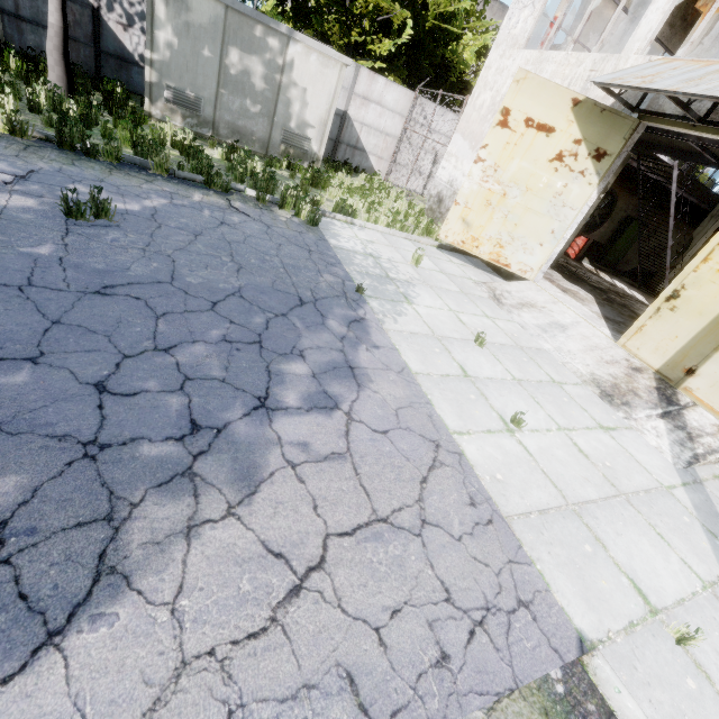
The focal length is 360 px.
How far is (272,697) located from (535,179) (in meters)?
10.2

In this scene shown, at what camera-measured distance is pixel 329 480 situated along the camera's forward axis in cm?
295

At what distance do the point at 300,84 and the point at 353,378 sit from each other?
1143cm

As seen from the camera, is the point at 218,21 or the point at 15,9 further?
the point at 15,9

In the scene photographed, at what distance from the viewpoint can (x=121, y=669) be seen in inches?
67.2

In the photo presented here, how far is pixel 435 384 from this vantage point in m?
4.68

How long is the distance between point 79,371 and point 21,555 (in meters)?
1.47

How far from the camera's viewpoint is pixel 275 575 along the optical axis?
7.39 feet

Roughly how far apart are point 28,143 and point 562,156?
10.6 m

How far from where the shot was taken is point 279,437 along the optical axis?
3111mm

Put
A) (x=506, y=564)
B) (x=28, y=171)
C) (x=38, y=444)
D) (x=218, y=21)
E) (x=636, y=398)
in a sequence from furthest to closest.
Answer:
(x=218, y=21)
(x=636, y=398)
(x=28, y=171)
(x=506, y=564)
(x=38, y=444)

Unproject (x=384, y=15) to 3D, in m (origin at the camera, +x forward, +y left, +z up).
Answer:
(14.04, -0.99, 13.45)

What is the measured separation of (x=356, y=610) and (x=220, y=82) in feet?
44.1

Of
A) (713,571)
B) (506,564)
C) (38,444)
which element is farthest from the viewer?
(713,571)

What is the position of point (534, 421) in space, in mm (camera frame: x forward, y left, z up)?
(4824, -2344, -837)

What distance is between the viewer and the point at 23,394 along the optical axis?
8.53 ft

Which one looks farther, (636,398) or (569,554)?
(636,398)

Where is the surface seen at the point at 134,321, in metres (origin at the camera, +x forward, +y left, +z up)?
(3.61, 2.26, 0.38)

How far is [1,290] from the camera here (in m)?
3.31

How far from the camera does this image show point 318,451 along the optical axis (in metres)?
3.15

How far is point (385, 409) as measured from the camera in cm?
392

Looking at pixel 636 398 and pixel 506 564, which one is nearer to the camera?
pixel 506 564

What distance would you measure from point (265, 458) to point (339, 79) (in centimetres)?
1297
